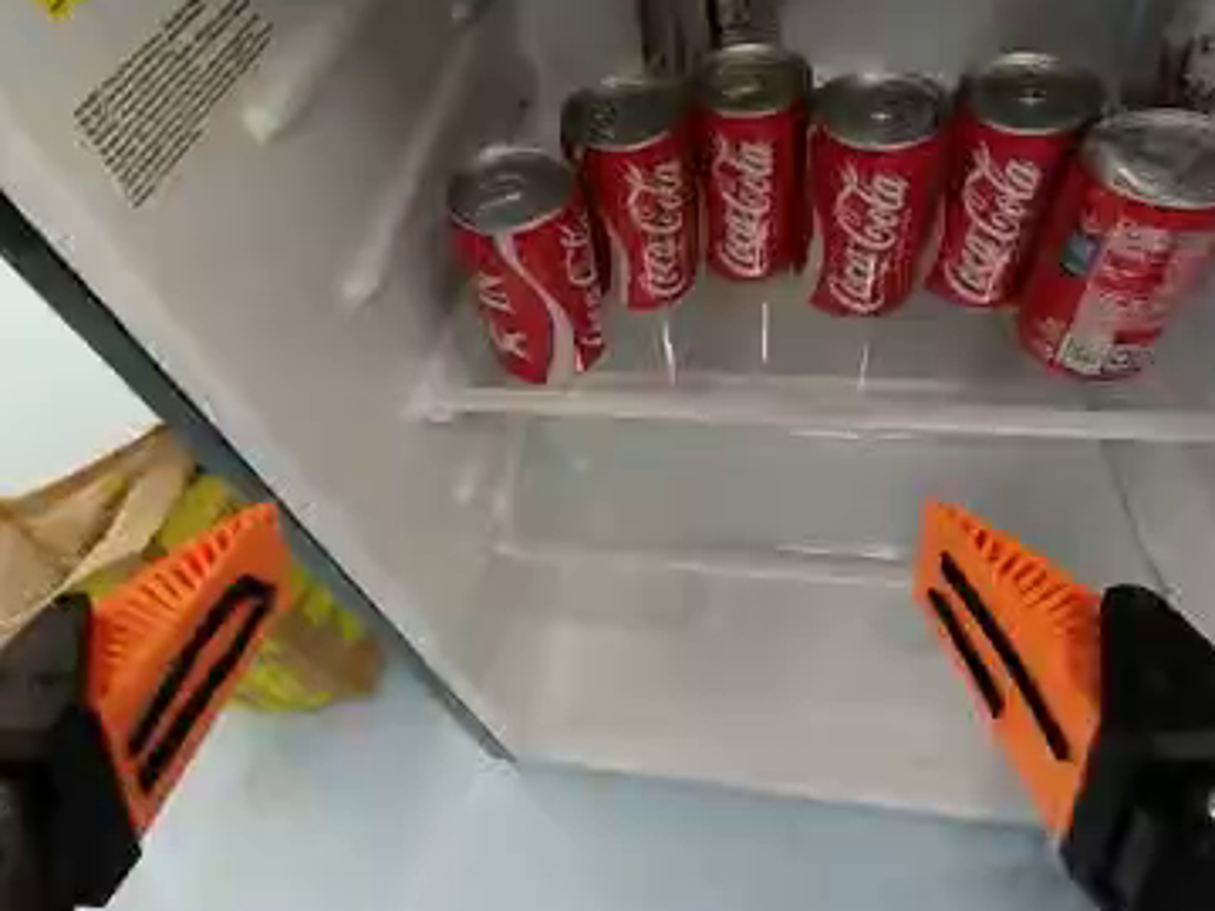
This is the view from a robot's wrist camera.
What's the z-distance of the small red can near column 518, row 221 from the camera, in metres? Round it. about 0.31m
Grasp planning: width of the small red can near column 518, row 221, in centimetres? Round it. about 5cm
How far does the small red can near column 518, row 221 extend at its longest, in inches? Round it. about 4in
